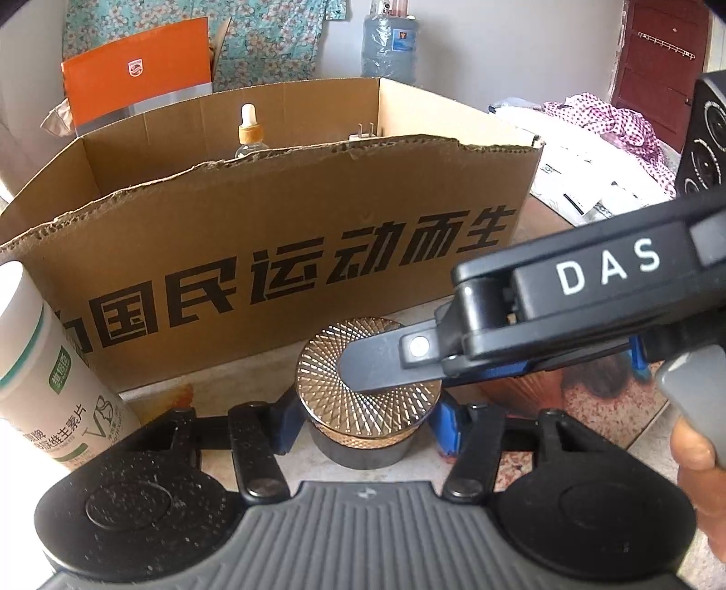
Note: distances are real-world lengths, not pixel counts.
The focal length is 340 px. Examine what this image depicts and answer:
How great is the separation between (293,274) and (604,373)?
0.20m

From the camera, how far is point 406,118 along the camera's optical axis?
0.28m

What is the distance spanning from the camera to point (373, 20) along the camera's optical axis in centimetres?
111.3

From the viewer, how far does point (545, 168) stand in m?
0.50

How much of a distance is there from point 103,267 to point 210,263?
0.157 ft

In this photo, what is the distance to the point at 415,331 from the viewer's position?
0.10 m

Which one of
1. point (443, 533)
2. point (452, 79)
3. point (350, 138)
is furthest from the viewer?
point (452, 79)

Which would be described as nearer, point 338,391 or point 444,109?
point 338,391

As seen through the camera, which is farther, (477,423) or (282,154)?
(282,154)

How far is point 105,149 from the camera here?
0.22m

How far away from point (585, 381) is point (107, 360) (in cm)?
27.8

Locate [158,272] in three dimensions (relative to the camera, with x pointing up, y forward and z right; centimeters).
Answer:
(1.6, 12.1, -8.6)

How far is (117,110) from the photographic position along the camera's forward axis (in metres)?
0.64

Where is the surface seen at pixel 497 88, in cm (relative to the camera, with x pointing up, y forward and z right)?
(136.6, 165.2, 81.1)

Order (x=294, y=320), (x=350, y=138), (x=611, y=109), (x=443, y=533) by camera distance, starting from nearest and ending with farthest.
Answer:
(x=443, y=533), (x=294, y=320), (x=350, y=138), (x=611, y=109)

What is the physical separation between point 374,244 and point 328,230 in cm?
2.8

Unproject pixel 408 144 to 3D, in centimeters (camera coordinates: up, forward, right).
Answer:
(6.9, 12.9, 1.8)

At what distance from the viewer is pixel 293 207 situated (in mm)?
130

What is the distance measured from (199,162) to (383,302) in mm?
235

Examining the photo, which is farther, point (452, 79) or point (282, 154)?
point (452, 79)

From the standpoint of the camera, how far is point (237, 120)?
269 mm

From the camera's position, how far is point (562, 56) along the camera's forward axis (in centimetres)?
153.8

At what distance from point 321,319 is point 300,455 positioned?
0.07 m
